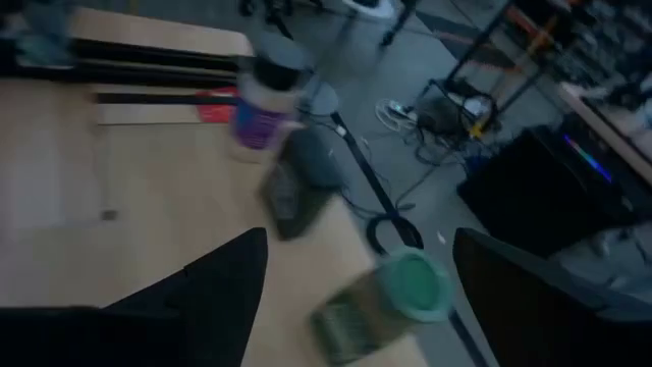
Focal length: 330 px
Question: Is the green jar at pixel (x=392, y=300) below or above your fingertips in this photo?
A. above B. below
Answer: B. below

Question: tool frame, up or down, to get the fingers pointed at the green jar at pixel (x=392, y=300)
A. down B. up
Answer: A. down

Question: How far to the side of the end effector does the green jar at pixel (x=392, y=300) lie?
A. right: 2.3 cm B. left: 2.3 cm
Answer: A. right: 2.3 cm

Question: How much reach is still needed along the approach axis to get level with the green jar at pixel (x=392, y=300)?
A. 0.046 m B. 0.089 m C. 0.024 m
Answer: A. 0.046 m

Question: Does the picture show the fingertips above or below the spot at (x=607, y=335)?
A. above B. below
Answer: A. above

